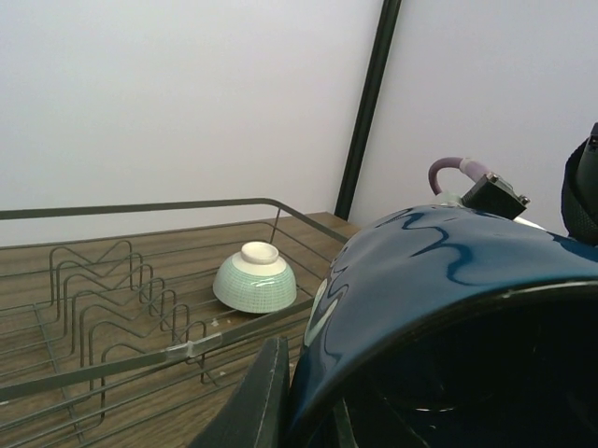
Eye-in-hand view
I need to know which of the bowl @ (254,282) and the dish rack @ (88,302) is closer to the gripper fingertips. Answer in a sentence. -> Of the bowl @ (254,282) and the dish rack @ (88,302), the one closer to the gripper's fingertips is the bowl.
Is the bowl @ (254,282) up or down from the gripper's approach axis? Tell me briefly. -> Shift down.
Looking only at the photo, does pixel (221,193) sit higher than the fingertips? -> Yes.
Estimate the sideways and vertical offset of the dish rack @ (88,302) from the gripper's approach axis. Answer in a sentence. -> It's 0.259 m to the left and 0.195 m down in the gripper's frame.
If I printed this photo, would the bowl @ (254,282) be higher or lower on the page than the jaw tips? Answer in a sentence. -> In the photo, the bowl @ (254,282) appears higher than the jaw tips.
